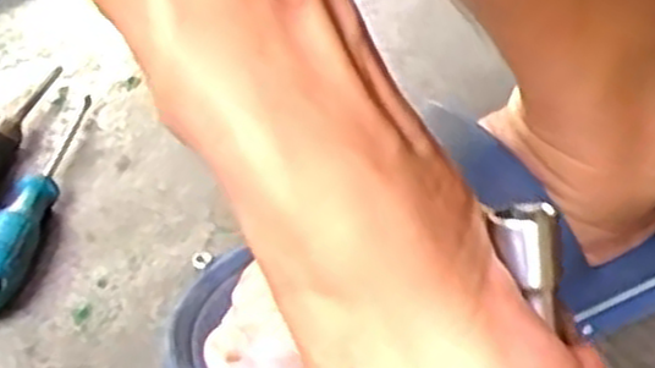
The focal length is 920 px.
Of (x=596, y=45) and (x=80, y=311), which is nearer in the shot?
(x=596, y=45)

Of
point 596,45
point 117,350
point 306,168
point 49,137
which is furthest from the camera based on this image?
point 49,137

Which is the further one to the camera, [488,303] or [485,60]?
[485,60]

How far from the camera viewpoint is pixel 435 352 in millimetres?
173

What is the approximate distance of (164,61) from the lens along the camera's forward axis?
7.15 inches

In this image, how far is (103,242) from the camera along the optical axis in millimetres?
467

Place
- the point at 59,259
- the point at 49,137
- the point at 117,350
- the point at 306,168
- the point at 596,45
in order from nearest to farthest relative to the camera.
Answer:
the point at 306,168
the point at 596,45
the point at 117,350
the point at 59,259
the point at 49,137

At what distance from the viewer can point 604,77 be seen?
31.3 centimetres

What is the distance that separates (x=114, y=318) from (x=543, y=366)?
27.8 cm

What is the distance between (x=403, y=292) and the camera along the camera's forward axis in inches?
6.79

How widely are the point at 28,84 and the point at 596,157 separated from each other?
1.336 ft

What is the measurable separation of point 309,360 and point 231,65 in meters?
0.062

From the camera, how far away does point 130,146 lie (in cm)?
54.3

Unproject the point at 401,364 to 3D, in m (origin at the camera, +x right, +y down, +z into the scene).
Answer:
(0.014, 0.034, 0.174)

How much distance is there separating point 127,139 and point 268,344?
236 millimetres

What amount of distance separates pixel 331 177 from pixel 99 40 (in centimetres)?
51.7

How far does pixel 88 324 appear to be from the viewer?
1.361ft

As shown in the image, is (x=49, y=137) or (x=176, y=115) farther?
(x=49, y=137)

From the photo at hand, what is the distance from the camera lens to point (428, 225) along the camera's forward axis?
7.07 inches

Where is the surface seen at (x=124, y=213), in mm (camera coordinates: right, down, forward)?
(-109, 16, 488)

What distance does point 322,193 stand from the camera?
172mm

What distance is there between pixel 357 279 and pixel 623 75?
0.595ft

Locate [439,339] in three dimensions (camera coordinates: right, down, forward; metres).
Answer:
(0.021, 0.029, 0.174)
